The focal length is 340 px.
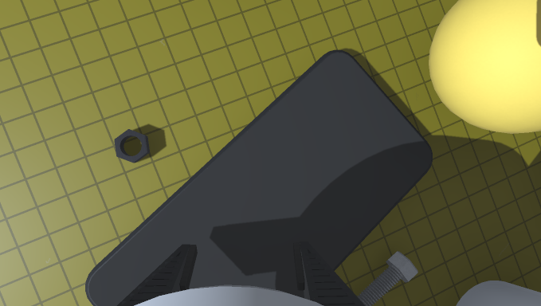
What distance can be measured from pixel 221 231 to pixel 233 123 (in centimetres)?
5.0

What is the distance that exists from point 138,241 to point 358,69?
126mm

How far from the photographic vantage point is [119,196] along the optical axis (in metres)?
0.152

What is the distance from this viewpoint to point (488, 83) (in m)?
0.131

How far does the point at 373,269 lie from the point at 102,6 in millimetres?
178

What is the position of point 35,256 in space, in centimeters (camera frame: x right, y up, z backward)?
(-10.0, -4.4, -14.5)

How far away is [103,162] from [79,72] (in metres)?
0.041

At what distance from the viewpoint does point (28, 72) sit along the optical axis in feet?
0.476

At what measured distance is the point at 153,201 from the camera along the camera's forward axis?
0.154 meters

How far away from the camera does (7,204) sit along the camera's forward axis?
144mm

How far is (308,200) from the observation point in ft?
0.520

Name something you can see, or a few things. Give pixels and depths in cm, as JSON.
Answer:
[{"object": "ball", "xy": [522, 50], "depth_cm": 12.1}, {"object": "bolt", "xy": [389, 279], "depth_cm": 16.4}, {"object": "nut", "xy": [122, 140], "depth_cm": 14.7}, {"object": "phone", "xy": [281, 189], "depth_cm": 15.6}]

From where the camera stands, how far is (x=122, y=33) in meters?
0.152

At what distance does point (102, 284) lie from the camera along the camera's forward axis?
142 millimetres

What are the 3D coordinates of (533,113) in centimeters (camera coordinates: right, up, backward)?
(9.9, 1.5, -13.0)
